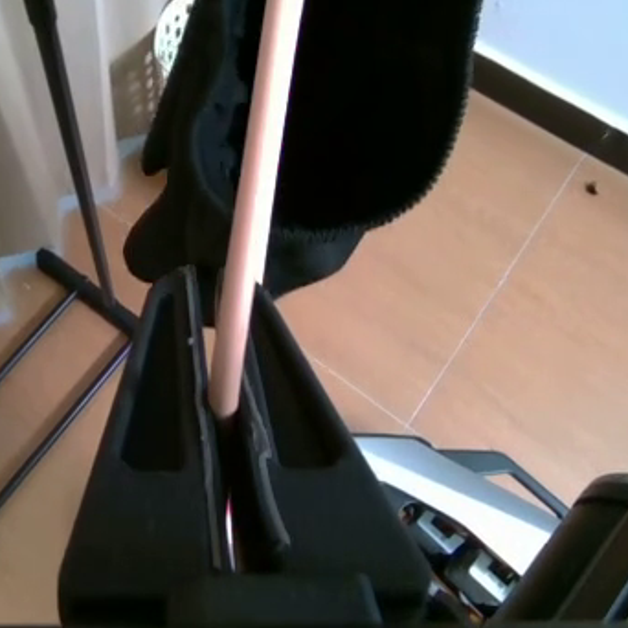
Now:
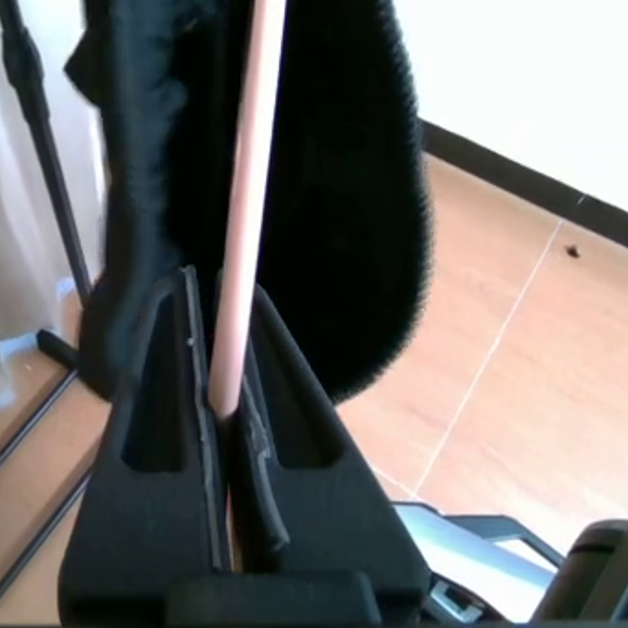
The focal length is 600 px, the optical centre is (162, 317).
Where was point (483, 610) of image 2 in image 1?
[466, 538]
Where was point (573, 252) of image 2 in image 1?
[592, 189]
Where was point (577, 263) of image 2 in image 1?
[594, 201]
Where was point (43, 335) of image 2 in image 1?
[43, 253]
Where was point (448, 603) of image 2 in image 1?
[433, 530]
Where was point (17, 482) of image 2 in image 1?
[17, 401]
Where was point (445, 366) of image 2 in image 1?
[449, 301]
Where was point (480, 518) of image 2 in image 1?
[472, 453]
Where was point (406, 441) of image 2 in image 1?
[405, 375]
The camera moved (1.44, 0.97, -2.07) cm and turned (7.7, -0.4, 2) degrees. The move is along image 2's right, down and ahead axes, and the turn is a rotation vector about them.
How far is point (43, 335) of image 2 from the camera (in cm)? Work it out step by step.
Same point in image 1: (43, 253)
Lens distortion: small
With the camera's turn undone = (43, 253) rotated by (-7.7, 0.4, -2) degrees = (47, 338)
Disparity in x = 47 − 43 = 4 px, too small to triangulate
Estimated depth ≈ 128.0 cm
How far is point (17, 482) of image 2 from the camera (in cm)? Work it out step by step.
Same point in image 1: (17, 401)
Lens distortion: small
With the camera's turn undone = (17, 401) rotated by (-7.7, 0.4, -2) degrees = (22, 490)
Disparity in y = 490 − 482 = 8 px, too small to triangulate
Estimated depth ≈ 119.5 cm
